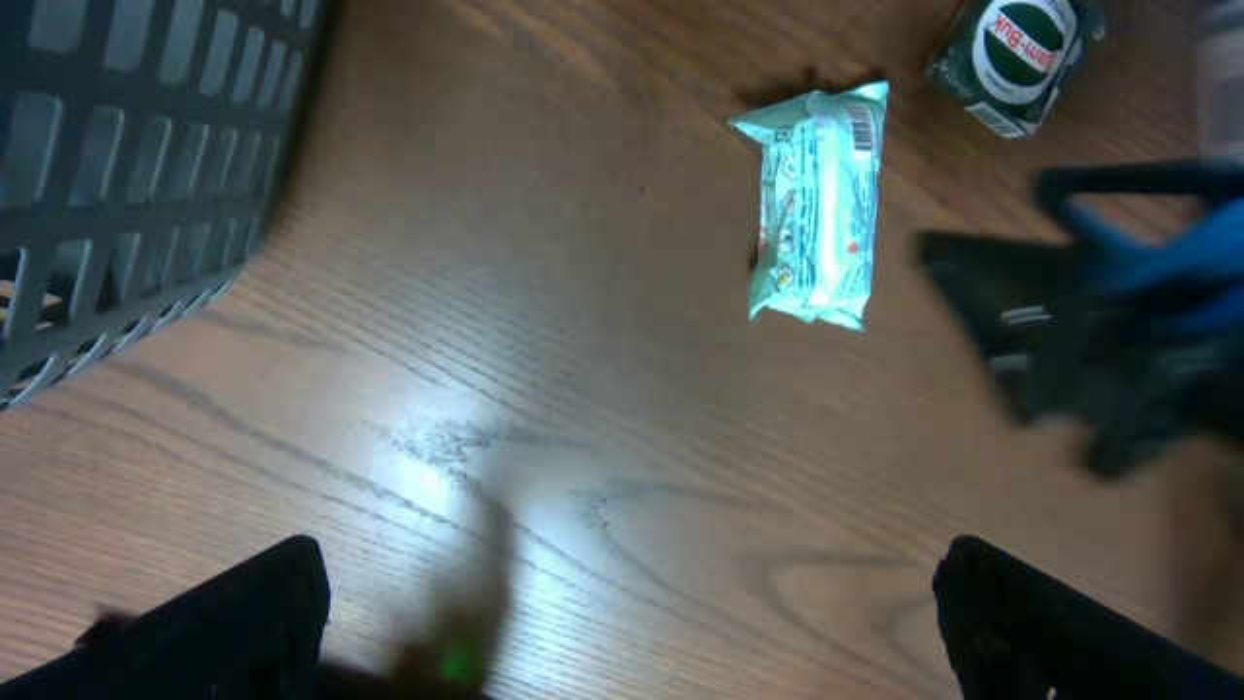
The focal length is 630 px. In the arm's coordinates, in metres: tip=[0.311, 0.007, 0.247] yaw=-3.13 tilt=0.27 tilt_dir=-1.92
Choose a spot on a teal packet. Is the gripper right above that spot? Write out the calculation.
Teal packet: at (819, 133)
Going straight down, the gripper lands at: (578, 318)
Gap right in the picture: about 0.113 m
Gap up in the picture: about 0.096 m
Picture right, in the arm's axes = (cos(yaw), sin(yaw)) = (cos(-3.13), sin(-3.13)) = (-1.000, -0.012)
Picture up, in the arm's axes = (-sin(yaw), cos(yaw)) = (0.012, -1.000)
Move = gap right * picture right + gap up * picture up = 0.113 * (-1.000, -0.012) + 0.096 * (0.012, -1.000) = (-0.112, -0.097) m
New position = tip + move = (0.311, 0.007) + (-0.112, -0.097) = (0.199, -0.090) m
Distance to move = sqrt((-0.112)^2 + (-0.097)^2) = 0.148 m
Lined up (within 0.02 m)? 0.148 >= 0.02, so no
